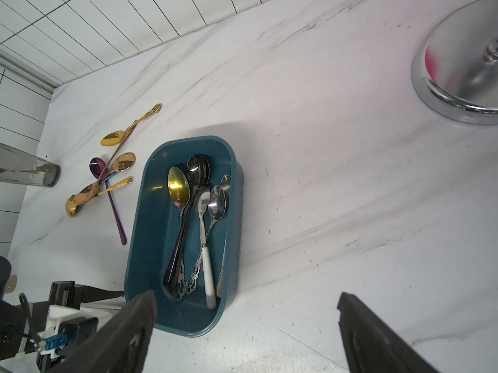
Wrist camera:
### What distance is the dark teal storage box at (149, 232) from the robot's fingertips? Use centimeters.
28.9 cm

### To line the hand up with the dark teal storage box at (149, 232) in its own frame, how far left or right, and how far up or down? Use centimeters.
left by 15.6 cm / down by 12.5 cm

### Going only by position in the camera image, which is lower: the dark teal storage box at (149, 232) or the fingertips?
the fingertips

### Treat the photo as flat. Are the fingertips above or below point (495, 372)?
above

